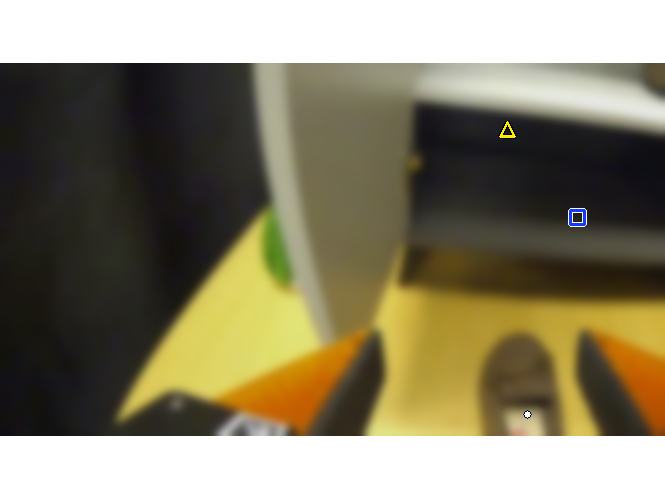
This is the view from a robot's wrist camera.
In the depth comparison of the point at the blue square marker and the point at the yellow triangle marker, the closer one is the point at the blue square marker.
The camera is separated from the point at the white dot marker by 35 cm.
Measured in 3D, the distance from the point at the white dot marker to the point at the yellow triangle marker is 48 cm.
